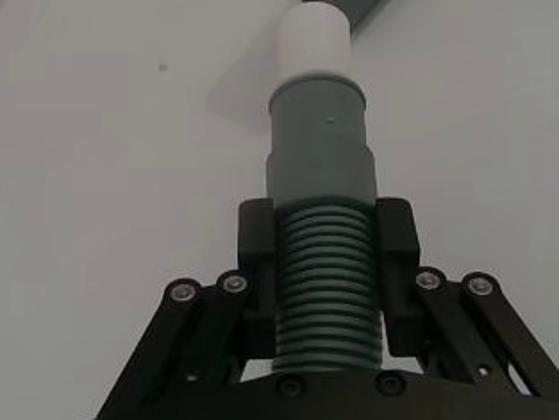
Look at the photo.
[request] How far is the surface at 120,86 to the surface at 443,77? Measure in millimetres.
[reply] approximately 165 mm
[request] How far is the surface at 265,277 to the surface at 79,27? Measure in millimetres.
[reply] approximately 283 mm
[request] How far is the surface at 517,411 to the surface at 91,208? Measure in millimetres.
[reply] approximately 232 mm
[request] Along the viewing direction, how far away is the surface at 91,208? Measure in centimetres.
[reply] approximately 30.5 cm
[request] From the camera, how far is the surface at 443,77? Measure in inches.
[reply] approximately 9.7 in
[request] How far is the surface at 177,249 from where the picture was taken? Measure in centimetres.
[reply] approximately 27.1 cm
